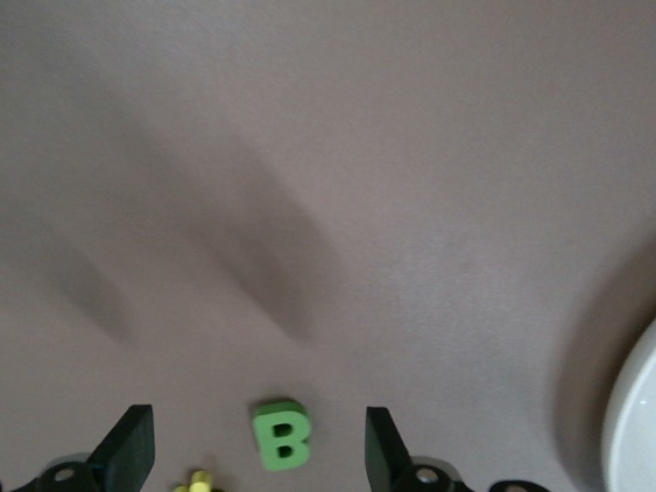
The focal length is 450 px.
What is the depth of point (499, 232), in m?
0.190
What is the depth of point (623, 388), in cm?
19.3
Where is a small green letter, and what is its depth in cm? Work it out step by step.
Location: (281, 426)
Endpoints: (257, 440), (310, 430)
Size in the image = sqrt((310 - 257)^2 + (440 - 430)^2) = 54 px
True size: about 2.5 cm
Distance = focal length * true size / size in the image = 450 * 2.5 / 54 = 20.8 cm
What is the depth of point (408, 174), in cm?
18.2
